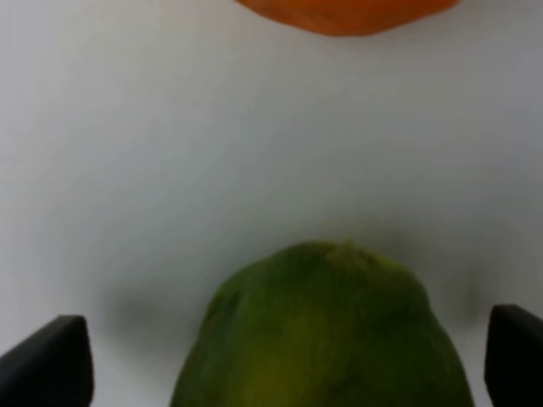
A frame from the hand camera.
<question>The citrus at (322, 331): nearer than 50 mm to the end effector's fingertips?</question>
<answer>Yes.</answer>
